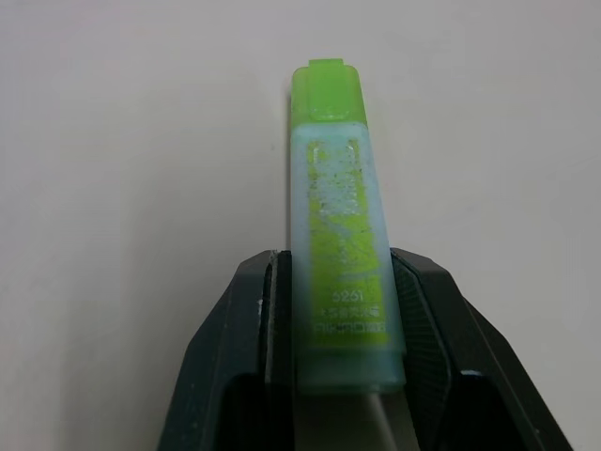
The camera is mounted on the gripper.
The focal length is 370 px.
Input: I'm wondering how far pixel x=171, y=152 is from pixel x=57, y=373. [cm]
Output: roughly 7.2cm
Input: Tell me the distance from the viewpoint to pixel x=171, y=152. [cm]
Output: roughly 12.4cm
Input: distance camera pixel x=45, y=402
[cm]
Output: roughly 8.8cm
Input: Tell me how far it is between pixel x=100, y=305 and pixel x=283, y=237. [cm]
Output: roughly 5.3cm
